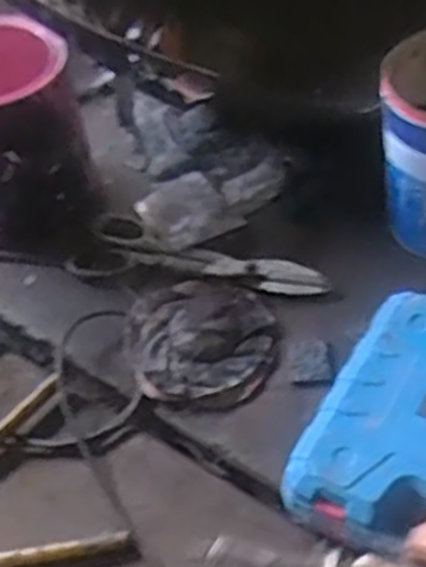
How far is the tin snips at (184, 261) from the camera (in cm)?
91.8
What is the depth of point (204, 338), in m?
0.849
